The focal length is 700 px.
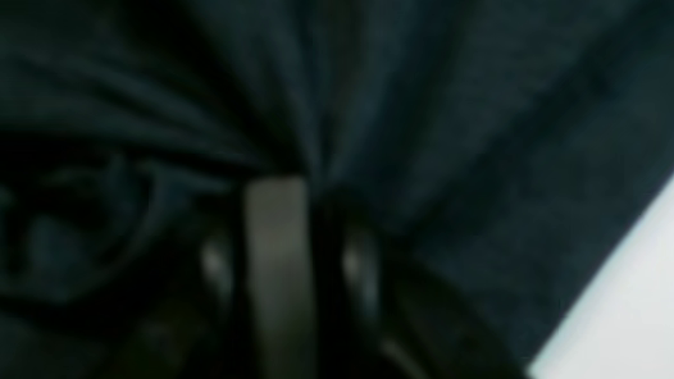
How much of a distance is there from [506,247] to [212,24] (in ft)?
0.200

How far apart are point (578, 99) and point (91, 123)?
0.083 metres

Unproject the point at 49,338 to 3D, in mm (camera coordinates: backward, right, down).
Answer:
(-112, -48, 25)

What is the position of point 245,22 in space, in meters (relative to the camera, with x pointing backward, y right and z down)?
(-0.119, -0.015, -0.027)

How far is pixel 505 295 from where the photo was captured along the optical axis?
0.380 ft

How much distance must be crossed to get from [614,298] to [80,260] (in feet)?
0.301

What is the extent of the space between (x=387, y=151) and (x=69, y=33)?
59mm

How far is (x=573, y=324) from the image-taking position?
0.122 metres

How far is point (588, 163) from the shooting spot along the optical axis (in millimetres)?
123

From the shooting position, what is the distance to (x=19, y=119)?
0.119 m

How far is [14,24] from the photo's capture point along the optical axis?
0.127 metres

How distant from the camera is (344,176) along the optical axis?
0.375 ft

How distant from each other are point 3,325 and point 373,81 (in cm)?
7.3

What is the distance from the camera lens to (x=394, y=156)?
11.9cm

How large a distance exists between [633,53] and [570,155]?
2.2cm

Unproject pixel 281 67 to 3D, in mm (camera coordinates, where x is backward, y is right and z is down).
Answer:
(-117, -9, -19)

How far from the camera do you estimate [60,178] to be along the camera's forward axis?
0.119 meters

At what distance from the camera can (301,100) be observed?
0.116m
